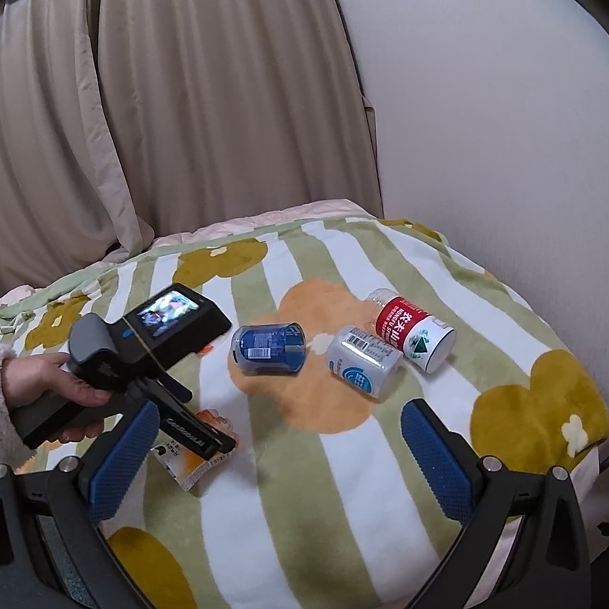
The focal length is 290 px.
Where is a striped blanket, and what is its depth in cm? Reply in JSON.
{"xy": [323, 512], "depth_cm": 22.1}
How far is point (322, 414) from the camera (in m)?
0.309
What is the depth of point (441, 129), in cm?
55.0
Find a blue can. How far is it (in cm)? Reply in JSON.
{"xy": [276, 347], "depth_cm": 36.2}
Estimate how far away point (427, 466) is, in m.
0.087
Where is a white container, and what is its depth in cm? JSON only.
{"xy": [360, 358], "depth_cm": 30.1}
